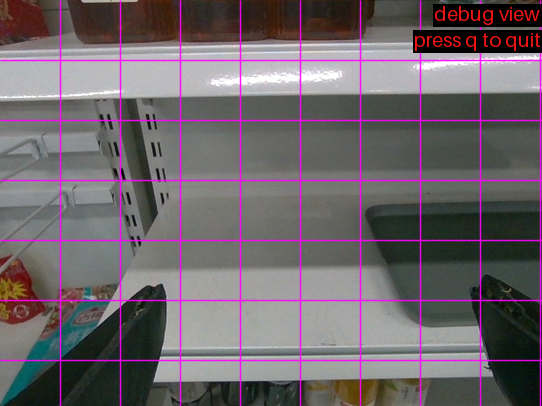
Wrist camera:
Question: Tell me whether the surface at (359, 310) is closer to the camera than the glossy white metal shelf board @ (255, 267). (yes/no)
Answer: yes

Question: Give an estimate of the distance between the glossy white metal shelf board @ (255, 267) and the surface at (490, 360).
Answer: Straight line: 17.2 in.

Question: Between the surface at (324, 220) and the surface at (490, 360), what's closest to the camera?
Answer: The surface at (490, 360) is nearer the lens.

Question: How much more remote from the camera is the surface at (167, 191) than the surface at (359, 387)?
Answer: Depth difference is 6.1 in.

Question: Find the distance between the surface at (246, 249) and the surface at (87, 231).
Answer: The distance is about 13.7 in.

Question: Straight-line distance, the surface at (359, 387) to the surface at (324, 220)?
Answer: Somewhere around 9.9 in.

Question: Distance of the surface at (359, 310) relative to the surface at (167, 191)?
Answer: That's roughly 16.1 in.

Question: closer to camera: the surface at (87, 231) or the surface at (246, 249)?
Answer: Closer: the surface at (246, 249)

